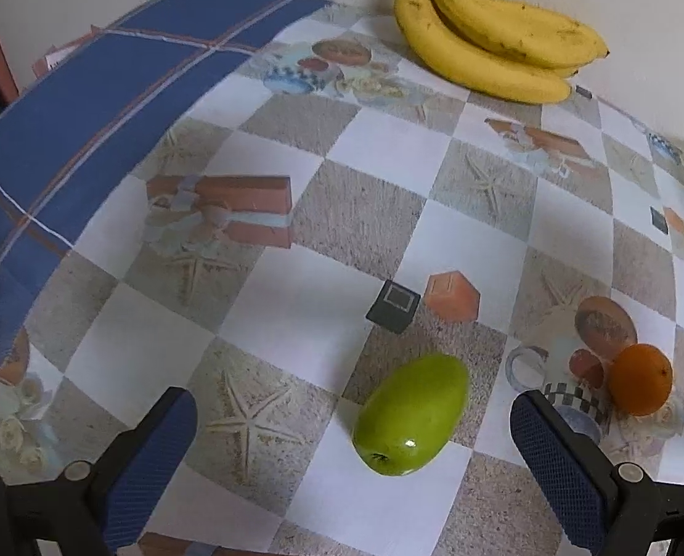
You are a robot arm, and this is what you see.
Looking through the camera, point (527, 433) is about 94 mm away.
Relative to the camera, point (381, 518) sits at a depth of 137 mm.
Ranking point (453, 204) and point (546, 126) by depth, the farther comes out as point (546, 126).
For point (263, 180) versus point (395, 425), closer to the camera is point (395, 425).
The segment joining point (546, 126) and point (343, 54) has a length of 182 mm.
The direct distance between point (381, 518) and point (395, 425) works out to 51 mm.
